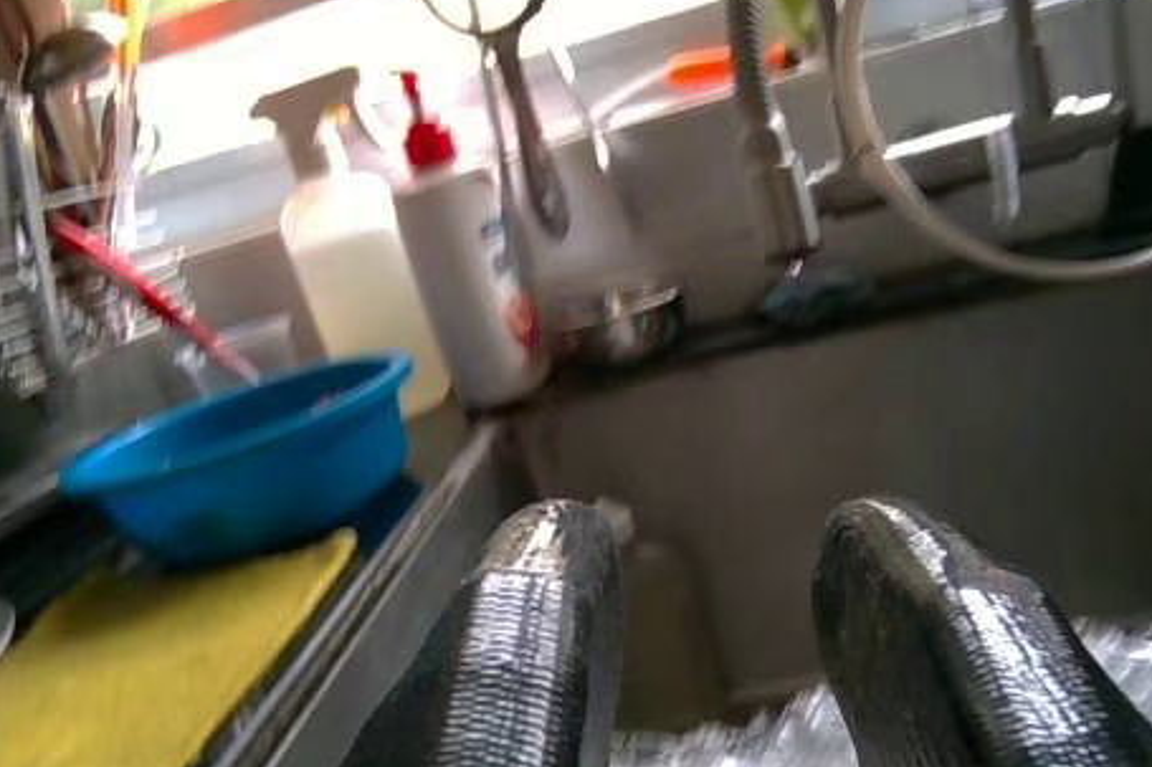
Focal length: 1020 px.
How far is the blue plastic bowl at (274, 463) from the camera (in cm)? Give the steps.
Real size ≈ 13.4 cm
Endpoints: (109, 515), (402, 424)
Size in the image = √((402 − 109)² + (515 − 424)²) = 307 px
Distance from the camera = focal length × real size / size in the image = 1020 × 13.4 / 307 = 44.5 cm
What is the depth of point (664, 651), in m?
0.600
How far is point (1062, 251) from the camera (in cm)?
57.3
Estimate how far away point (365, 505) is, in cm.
48.3
